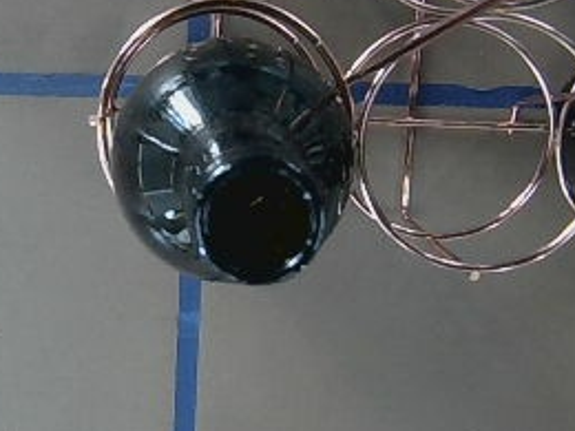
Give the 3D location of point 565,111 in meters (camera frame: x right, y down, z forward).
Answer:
(0.110, -0.041, 0.418)

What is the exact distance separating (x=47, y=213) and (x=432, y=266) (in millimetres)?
175

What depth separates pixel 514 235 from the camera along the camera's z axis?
1.532 feet

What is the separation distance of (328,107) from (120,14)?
0.18 meters

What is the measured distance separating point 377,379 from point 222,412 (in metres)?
0.07

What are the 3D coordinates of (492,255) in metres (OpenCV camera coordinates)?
(0.091, 0.018, 0.468)

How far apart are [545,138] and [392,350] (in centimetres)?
11.6

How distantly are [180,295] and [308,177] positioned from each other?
270 millimetres

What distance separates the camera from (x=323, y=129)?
28.7 cm

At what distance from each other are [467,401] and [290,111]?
243mm

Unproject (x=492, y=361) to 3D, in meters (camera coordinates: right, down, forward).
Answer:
(0.093, 0.067, 0.478)

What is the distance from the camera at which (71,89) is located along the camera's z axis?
441 millimetres

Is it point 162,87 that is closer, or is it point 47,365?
point 162,87

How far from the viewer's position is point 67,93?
441 mm

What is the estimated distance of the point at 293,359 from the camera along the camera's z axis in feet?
1.54

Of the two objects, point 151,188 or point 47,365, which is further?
point 47,365

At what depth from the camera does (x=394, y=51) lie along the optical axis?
17.16 inches

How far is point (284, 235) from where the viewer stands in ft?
0.66

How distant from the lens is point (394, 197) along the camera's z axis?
46.1 cm

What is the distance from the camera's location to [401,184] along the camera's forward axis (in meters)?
0.46

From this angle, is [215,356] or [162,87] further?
[215,356]
